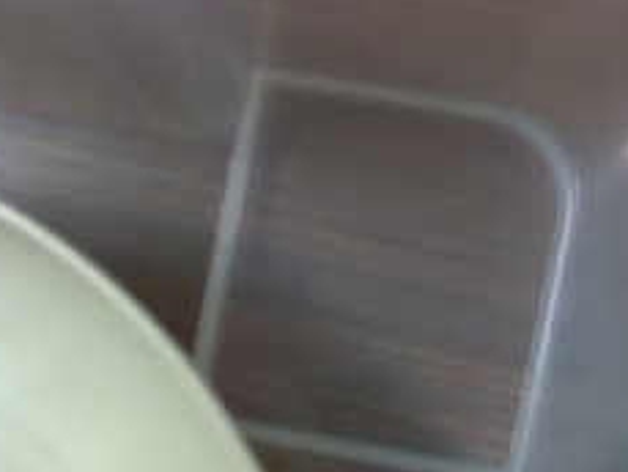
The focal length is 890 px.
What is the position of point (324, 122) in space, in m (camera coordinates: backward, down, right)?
(-0.191, -0.024, 0.002)

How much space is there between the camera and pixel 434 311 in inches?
7.41

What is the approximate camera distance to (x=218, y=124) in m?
0.192

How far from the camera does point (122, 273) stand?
0.192 metres

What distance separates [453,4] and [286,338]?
7.9 centimetres

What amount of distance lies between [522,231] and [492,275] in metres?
0.011

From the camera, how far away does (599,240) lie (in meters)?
0.188

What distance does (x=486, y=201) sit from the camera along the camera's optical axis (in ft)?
0.620

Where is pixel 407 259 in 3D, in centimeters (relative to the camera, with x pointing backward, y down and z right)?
(-18.9, 0.5, 2.0)

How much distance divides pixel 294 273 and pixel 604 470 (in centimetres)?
7.7

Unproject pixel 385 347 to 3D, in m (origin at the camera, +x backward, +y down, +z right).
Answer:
(-0.188, 0.024, 0.015)

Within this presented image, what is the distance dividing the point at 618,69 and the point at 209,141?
0.088 meters

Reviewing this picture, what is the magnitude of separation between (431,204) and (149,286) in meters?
0.063

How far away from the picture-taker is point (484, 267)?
7.41 inches

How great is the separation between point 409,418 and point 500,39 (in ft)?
0.270

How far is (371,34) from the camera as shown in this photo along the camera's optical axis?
0.192 metres

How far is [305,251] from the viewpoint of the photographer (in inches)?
7.47

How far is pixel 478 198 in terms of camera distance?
0.620 feet
